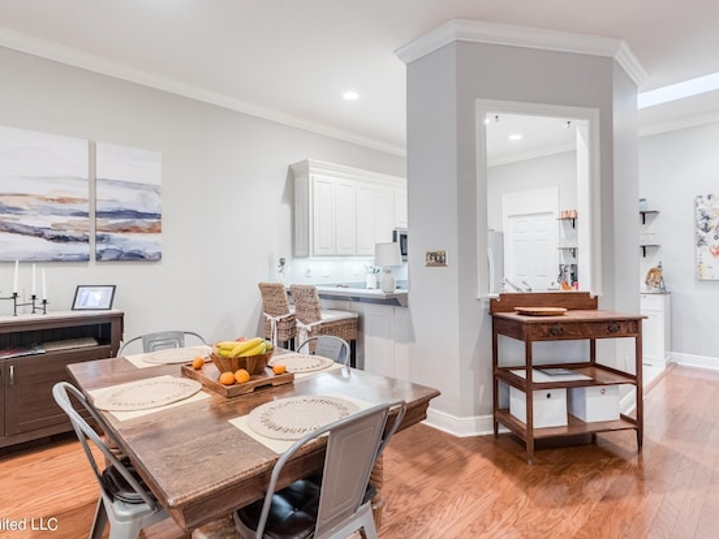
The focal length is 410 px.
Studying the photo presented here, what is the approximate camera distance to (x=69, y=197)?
3.14 m

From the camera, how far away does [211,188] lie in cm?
400

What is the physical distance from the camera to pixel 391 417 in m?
1.46

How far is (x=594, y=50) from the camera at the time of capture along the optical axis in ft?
10.0

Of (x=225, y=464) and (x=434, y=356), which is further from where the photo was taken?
(x=434, y=356)

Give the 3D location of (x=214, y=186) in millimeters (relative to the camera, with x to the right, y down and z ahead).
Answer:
(-1414, -805, 4017)

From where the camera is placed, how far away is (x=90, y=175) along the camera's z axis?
3.25 metres

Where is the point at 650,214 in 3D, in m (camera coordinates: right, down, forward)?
(3.43, -0.65, 4.84)

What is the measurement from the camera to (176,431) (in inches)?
48.3

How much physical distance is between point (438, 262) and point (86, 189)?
278 centimetres

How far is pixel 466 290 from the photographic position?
2848 millimetres

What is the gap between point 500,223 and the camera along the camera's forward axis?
635 centimetres

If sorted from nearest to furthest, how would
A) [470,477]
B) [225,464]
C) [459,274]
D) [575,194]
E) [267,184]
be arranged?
[225,464], [470,477], [459,274], [267,184], [575,194]

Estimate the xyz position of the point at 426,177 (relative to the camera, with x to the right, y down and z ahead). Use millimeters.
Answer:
(494, -675, 3031)

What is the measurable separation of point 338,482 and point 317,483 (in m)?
0.36

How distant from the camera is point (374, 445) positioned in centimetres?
123

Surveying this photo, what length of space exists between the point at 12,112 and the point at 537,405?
4084mm

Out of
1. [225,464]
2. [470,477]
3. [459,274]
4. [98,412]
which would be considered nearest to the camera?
[225,464]

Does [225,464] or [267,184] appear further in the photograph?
[267,184]

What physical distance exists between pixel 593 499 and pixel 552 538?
1.45 ft

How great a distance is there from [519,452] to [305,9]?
315 cm

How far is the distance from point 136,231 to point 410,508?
2992 millimetres

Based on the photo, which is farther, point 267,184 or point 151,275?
point 267,184
